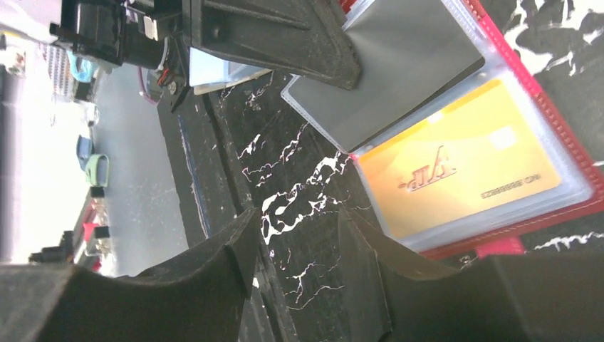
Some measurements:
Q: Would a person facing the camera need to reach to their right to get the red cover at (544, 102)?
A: no
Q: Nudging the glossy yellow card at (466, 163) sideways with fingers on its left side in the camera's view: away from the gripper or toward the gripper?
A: away from the gripper
